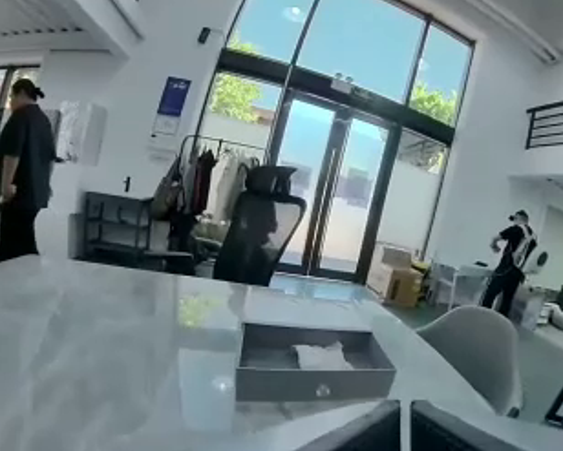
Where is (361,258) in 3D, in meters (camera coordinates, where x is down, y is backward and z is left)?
(0.465, -3.872, -1.116)

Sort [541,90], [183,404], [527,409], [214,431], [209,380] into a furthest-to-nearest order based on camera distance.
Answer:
[541,90], [527,409], [209,380], [183,404], [214,431]

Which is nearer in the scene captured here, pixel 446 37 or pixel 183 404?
pixel 183 404

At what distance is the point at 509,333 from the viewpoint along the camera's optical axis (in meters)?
0.59

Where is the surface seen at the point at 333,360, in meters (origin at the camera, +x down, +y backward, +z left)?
(0.230, -0.436, -0.076)

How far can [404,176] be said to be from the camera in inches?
150.03

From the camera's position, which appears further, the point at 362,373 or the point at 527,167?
the point at 527,167

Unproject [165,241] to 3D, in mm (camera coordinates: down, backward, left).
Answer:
(163, -3380, 1343)

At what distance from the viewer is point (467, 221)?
352.2 centimetres

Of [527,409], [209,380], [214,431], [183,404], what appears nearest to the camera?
[214,431]

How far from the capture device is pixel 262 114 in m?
3.75

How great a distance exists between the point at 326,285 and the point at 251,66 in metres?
3.05

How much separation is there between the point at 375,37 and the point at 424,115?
4.575 feet

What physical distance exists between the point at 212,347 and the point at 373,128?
12.918ft

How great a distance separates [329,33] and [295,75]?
2.709ft

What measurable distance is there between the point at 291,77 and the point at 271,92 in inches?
12.83

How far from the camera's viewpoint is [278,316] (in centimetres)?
49.3

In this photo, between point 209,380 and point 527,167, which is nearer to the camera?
point 209,380

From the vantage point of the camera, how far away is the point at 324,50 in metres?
3.66

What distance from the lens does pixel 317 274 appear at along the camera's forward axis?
3.90m

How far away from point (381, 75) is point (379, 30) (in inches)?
29.88

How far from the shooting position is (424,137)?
12.371 feet

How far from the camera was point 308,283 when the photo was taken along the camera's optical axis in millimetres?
3643
